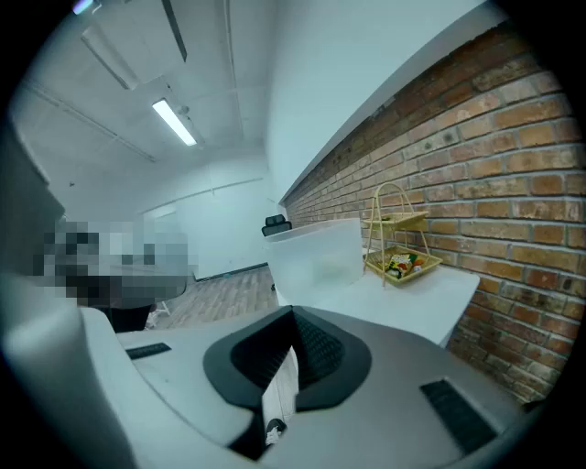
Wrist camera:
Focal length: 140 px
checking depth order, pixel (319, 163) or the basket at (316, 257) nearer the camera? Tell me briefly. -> The basket at (316, 257).
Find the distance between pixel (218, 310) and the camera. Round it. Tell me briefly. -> About 1.7 metres.
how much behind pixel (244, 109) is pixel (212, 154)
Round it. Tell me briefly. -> About 0.9 metres further away.
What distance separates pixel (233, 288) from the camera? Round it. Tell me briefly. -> Maybe 2.4 metres.
